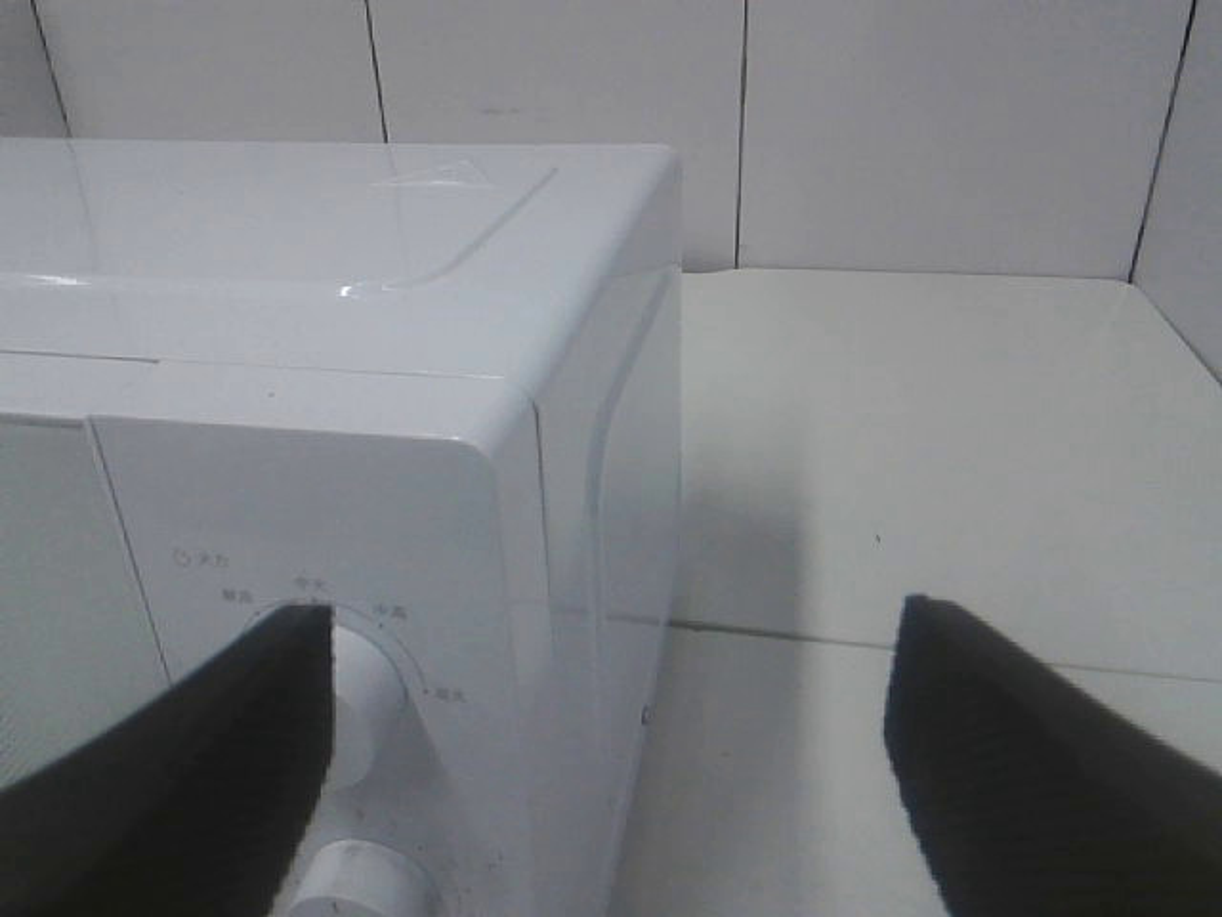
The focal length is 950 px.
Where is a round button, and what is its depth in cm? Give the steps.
Location: (354, 877)
Opposite edges: (304, 878), (428, 878)
Span in pixels = 428 - 304 = 124 px
True span ~ 3.2 cm
Depth = focal length * true span / span in pixels = 950 * 3.2 / 124 = 24.5 cm
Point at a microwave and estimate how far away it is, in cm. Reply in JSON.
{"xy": [358, 381], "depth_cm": 22.4}
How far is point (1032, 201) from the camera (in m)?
0.89
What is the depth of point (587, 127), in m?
0.90
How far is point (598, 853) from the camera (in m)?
0.35
